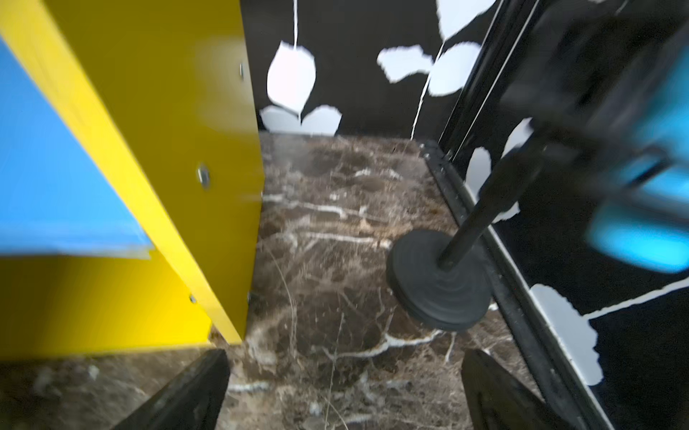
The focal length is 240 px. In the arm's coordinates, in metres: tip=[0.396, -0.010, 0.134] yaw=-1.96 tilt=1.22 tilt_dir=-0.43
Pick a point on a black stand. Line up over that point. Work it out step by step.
Black stand: at (439, 282)
Where the gripper would land: (327, 408)
Error right in the picture: about 0.105 m
Error up in the picture: about 0.094 m
Picture right, in the arm's axes = (cos(yaw), sin(yaw)) = (cos(-1.96), sin(-1.96)) = (-0.379, -0.925)
Picture up, in the arm's axes = (-sin(yaw), cos(yaw)) = (0.925, -0.379)
Move = error right * picture right + error up * picture up = 0.105 * (-0.379, -0.925) + 0.094 * (0.925, -0.379) = (0.047, -0.133) m
Goal = tip + move = (0.396, -0.010) + (0.047, -0.133) = (0.443, -0.143) m
Length of the move = sqrt(0.047^2 + (-0.133)^2) = 0.141 m
Lined up before the move (within 0.02 m)? 0.141 >= 0.02, so no
